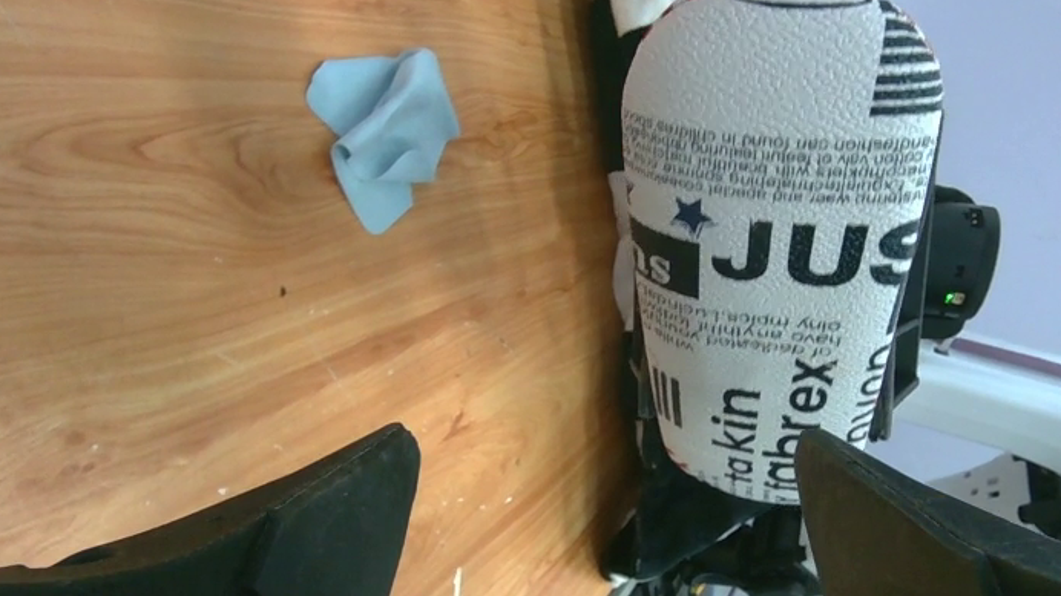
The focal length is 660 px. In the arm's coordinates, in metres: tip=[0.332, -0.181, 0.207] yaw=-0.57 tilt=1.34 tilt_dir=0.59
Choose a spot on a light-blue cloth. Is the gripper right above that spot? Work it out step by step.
Light-blue cloth: at (379, 97)
Going straight down, the gripper lands at: (152, 447)
Offset right in the picture ≈ 0.076 m
Offset up in the picture ≈ 0.191 m
Picture right, in the arm's axes = (cos(yaw), sin(yaw)) = (cos(-0.57), sin(-0.57)) = (0.842, -0.540)
Picture up, in the arm's axes = (-sin(yaw), cos(yaw)) = (0.540, 0.842)
Move = offset right × picture right + offset up × picture up = 0.076 × (0.842, -0.540) + 0.191 × (0.540, 0.842) = (0.167, 0.120) m
Target = tip + move = (0.332, -0.181) + (0.167, 0.120) = (0.499, -0.061) m
Length of the move = √(0.167² + 0.120²) = 0.206 m
Lined up (within 0.02 m)? 0.206 ≥ 0.02, so no
